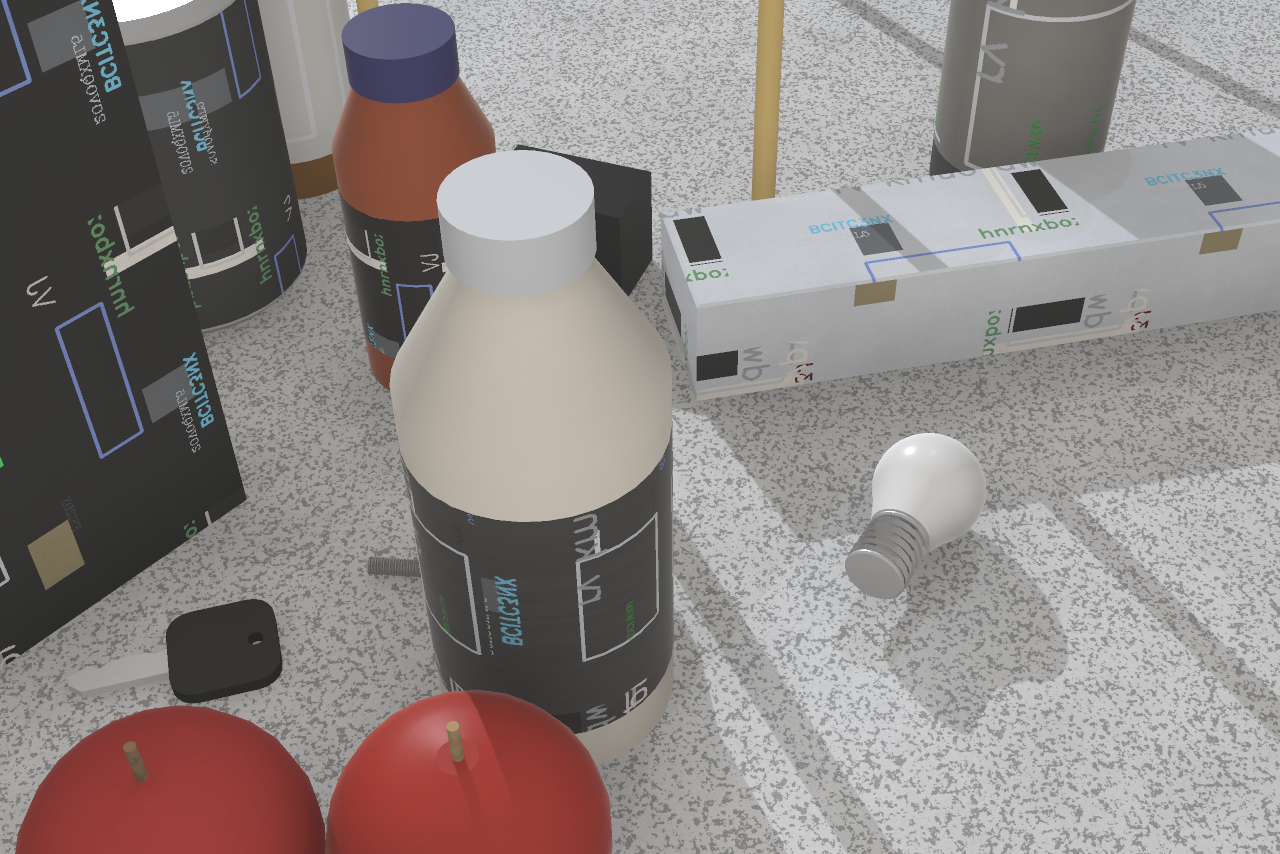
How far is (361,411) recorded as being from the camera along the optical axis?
476 millimetres

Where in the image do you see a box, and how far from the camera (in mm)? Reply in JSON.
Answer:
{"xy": [972, 263], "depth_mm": 463}

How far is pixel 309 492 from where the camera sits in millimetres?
451

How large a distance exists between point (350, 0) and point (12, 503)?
0.344 m

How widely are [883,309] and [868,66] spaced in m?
0.185

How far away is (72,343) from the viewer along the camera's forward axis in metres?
0.376

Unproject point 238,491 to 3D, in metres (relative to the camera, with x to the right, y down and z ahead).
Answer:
(-0.113, 0.018, 0.444)

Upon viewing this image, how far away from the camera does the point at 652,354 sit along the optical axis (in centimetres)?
32.4

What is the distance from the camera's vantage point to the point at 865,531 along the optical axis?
1.349ft

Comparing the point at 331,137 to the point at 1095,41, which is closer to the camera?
the point at 1095,41

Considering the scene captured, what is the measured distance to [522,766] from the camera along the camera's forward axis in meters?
0.317

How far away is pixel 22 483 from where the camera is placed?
1.258ft

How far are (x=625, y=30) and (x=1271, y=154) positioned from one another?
260 mm

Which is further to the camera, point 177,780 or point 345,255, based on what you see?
point 345,255

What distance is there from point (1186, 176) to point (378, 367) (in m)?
0.258

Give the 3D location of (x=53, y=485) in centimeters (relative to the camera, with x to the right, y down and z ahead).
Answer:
(-14.5, 1.5, 39.1)

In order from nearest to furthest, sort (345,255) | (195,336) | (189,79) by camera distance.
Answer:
(195,336) → (189,79) → (345,255)

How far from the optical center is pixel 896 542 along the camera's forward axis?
40.4 centimetres
